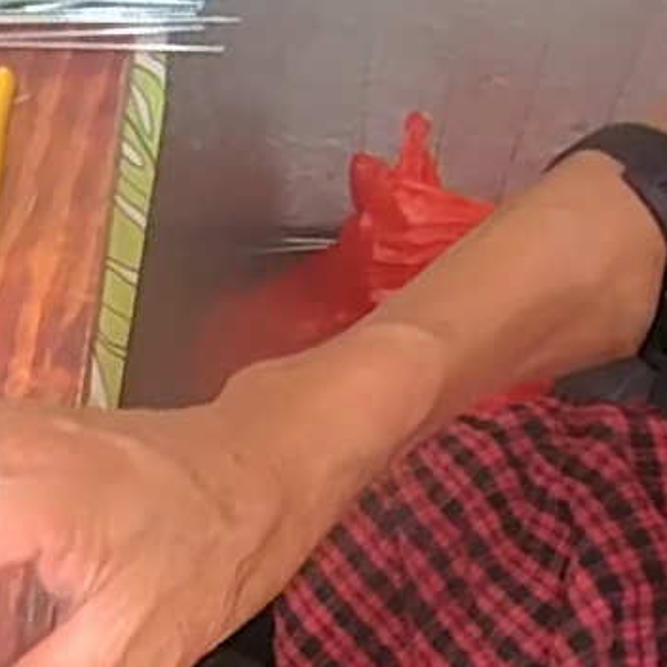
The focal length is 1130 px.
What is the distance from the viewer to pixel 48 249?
47.6 centimetres

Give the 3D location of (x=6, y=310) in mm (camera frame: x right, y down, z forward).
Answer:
(-137, -10, 465)

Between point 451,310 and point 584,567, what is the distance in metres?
0.203

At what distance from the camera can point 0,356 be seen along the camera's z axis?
0.458m

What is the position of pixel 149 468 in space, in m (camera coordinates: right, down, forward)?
(-0.042, 0.031, 0.258)

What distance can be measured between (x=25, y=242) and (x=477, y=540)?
256 mm

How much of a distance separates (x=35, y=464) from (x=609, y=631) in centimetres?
30.0

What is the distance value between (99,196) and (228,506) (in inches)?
10.00

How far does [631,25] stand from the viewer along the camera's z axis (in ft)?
3.247

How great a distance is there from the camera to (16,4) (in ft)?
1.724

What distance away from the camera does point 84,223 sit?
481 millimetres

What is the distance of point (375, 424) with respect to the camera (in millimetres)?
297

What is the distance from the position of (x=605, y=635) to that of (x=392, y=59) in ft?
2.276

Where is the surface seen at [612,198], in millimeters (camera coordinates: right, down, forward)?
(89, -43, 363)

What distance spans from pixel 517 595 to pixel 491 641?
2.5cm

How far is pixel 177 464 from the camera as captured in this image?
26.3 centimetres

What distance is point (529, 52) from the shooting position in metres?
1.027

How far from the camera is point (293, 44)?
3.386ft
